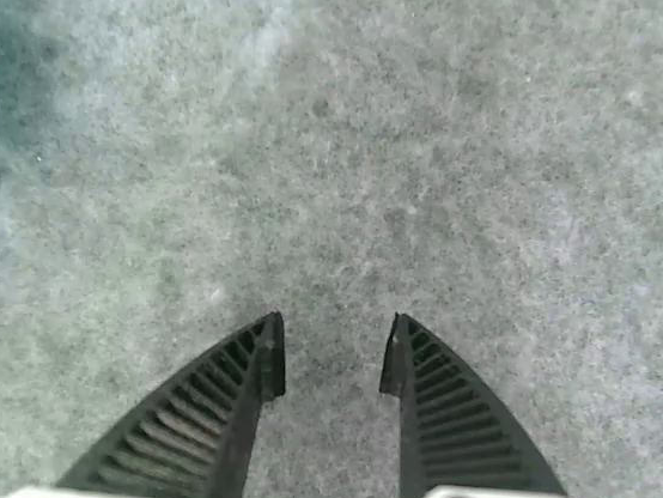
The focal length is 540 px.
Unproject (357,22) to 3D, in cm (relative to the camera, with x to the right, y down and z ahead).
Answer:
(0.7, -5.9, 14.2)

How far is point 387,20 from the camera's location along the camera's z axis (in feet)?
0.47

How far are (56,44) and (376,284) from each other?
99 mm

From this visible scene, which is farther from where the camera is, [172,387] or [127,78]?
[127,78]

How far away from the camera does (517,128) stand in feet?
0.48

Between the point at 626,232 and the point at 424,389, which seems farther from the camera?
the point at 626,232

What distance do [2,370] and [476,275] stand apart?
4.63 inches

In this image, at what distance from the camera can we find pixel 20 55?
13.0 centimetres

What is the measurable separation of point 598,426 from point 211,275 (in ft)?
0.35

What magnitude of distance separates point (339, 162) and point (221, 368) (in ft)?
0.20

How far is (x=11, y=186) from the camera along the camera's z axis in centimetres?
12.8

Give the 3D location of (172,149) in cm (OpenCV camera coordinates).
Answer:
(-3.9, -2.5, 13.4)

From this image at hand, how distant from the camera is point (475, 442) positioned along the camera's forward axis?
93 mm

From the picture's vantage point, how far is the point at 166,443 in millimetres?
89

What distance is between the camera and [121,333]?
129 millimetres

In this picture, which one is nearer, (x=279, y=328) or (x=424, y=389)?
(x=424, y=389)

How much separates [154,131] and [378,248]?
63mm

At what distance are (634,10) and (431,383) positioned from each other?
0.12 m

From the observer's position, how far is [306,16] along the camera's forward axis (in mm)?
140

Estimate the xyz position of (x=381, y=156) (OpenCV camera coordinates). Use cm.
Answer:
(1.3, -2.4, 14.1)

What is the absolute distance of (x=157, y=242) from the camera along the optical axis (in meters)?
0.13
